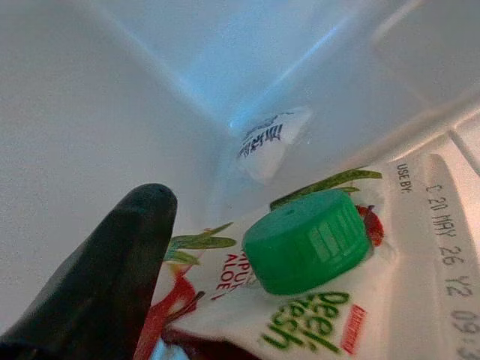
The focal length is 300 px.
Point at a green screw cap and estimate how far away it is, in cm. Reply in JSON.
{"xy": [312, 239], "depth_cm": 6.8}
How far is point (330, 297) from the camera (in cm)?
6.7
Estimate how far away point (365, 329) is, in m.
0.06
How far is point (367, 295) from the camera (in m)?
0.07
